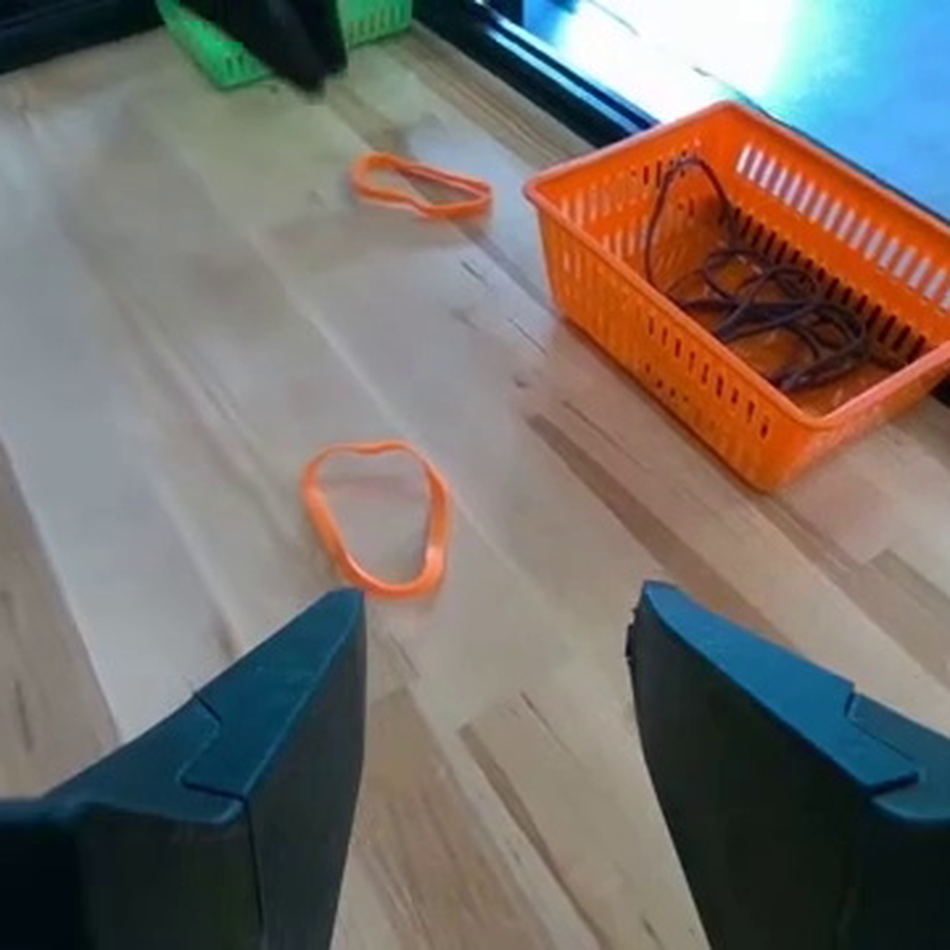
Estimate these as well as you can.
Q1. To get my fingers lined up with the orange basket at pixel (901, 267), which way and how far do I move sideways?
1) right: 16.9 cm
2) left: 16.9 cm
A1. 1

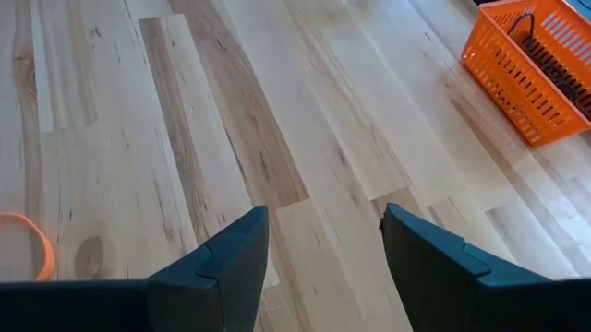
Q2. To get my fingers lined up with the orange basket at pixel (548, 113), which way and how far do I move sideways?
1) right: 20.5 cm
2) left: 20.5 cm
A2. 1

